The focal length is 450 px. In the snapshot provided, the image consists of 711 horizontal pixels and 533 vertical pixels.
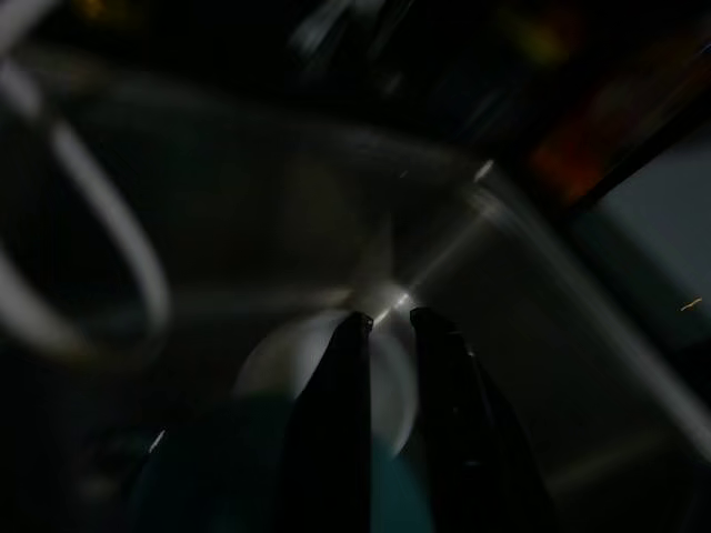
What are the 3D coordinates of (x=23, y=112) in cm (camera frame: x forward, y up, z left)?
(22.0, 7.5, 16.3)

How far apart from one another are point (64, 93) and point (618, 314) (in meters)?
0.474

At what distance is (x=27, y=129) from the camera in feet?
0.739

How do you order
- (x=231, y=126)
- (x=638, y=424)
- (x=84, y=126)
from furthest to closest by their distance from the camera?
(x=638, y=424) → (x=231, y=126) → (x=84, y=126)

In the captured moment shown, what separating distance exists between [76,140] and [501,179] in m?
0.401

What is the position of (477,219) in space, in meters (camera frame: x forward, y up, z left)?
(0.498, 0.051, -0.131)

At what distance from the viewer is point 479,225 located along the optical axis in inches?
19.57

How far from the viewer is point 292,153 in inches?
13.61

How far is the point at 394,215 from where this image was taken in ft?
1.590

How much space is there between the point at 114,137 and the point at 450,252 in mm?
359

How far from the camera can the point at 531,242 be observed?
475 mm

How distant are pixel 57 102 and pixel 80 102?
0.010 meters

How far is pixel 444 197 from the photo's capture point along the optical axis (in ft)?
1.617

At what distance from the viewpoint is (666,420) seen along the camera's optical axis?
1.314 ft

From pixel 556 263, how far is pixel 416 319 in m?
0.413

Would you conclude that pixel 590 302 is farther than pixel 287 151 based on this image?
Yes

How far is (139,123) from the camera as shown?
10.17 inches

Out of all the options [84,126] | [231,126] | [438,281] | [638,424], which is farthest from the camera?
[438,281]

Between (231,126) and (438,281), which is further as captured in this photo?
(438,281)

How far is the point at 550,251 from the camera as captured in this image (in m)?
0.470

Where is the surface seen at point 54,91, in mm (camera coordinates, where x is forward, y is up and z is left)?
(225, 87, 151)

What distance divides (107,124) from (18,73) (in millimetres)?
43

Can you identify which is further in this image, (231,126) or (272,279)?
(272,279)
